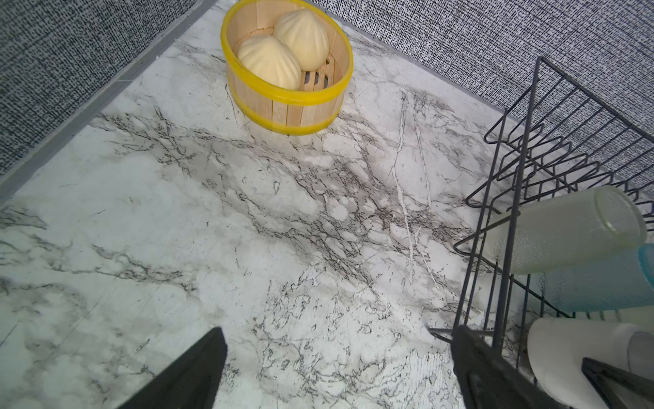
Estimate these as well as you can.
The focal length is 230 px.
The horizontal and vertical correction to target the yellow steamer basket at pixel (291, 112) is 5.1 cm left and 6.2 cm up.
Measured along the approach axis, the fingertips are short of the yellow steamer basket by 23.8 cm.
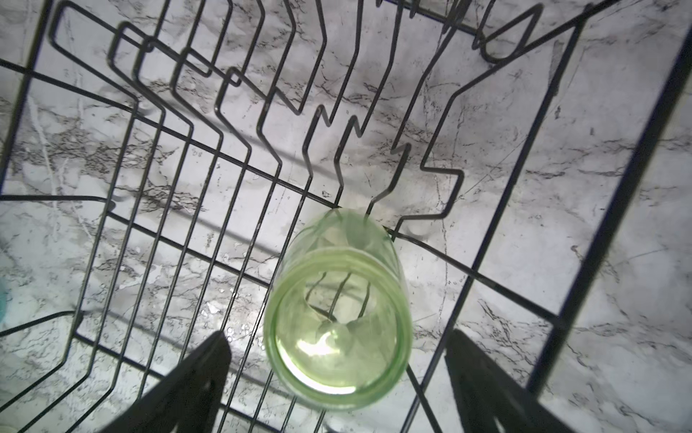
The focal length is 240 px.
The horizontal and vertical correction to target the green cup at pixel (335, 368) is 0.1 cm right and 1.4 cm down.
